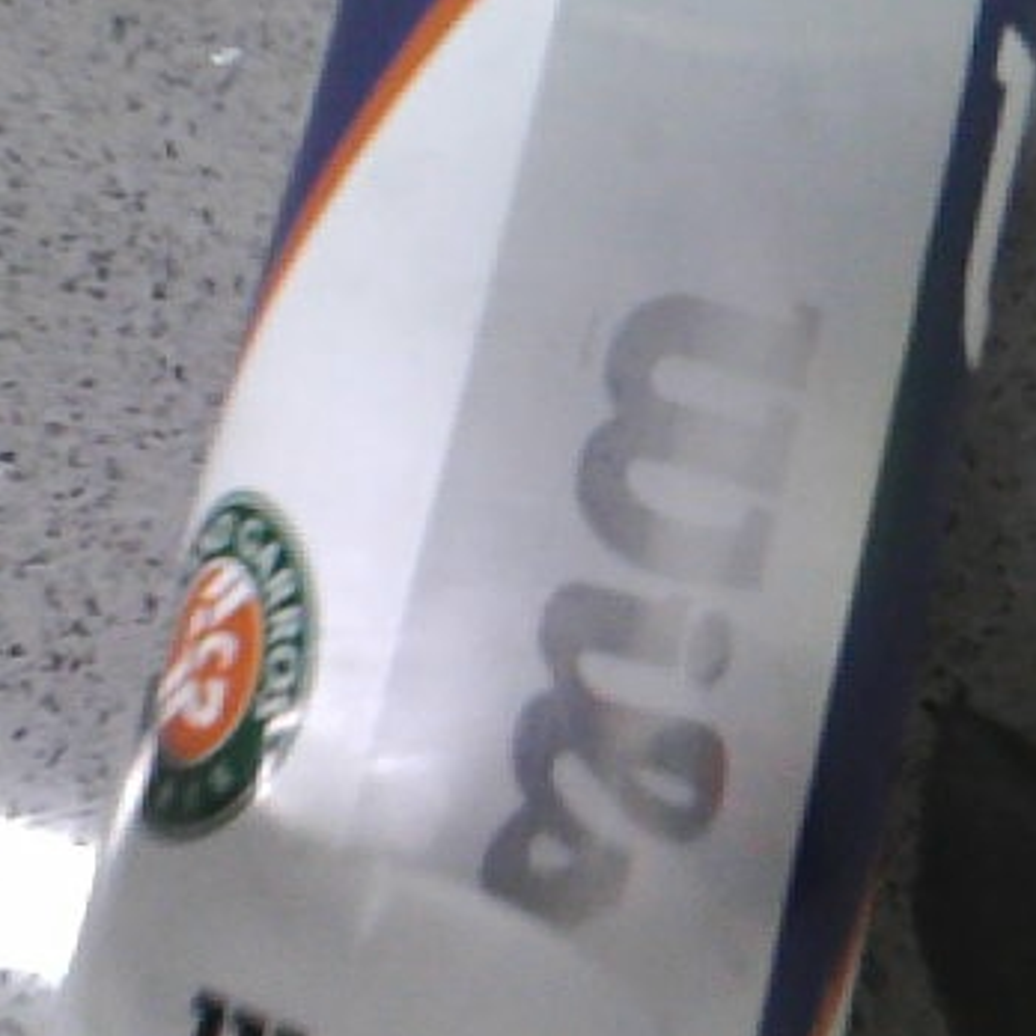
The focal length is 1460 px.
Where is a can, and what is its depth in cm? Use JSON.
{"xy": [480, 897], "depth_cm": 11.2}
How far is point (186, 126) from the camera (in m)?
0.209
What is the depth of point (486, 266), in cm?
12.2
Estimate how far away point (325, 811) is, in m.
0.115
